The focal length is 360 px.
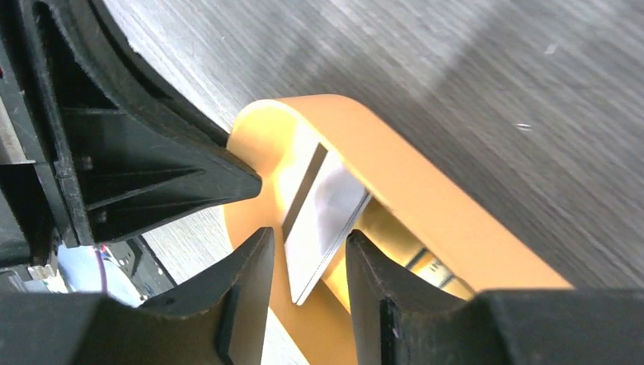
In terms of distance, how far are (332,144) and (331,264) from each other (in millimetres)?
86

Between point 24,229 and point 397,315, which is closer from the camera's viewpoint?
point 397,315

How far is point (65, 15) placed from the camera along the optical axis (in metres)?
0.08

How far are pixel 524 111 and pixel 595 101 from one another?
1.9cm

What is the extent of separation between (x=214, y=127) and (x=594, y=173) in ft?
0.48

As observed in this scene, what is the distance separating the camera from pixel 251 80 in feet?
0.65

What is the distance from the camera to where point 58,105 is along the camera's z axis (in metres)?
0.10

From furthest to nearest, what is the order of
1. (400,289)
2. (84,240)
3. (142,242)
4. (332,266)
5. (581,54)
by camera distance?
(142,242) → (332,266) → (84,240) → (581,54) → (400,289)

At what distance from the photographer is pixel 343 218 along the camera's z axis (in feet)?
0.50

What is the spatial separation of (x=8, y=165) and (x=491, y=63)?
0.15 m

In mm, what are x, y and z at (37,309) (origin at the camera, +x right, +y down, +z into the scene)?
(-27, 12, 32)

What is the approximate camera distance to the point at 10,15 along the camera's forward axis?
0.08m

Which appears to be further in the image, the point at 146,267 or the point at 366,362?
the point at 146,267

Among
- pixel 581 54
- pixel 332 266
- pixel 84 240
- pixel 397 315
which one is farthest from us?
pixel 332 266

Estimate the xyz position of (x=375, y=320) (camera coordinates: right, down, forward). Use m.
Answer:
(0.012, 0.030, 0.077)

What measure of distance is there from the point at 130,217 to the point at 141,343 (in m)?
0.12

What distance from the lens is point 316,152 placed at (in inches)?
6.36

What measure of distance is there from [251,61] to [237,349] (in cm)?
15.2

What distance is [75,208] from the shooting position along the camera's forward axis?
0.394 feet

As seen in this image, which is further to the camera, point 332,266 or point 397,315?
point 332,266

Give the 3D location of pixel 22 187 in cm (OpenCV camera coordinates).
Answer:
(-9.3, 0.1, 10.8)

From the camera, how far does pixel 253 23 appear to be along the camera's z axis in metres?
0.18

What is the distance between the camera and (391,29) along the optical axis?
5.50 inches
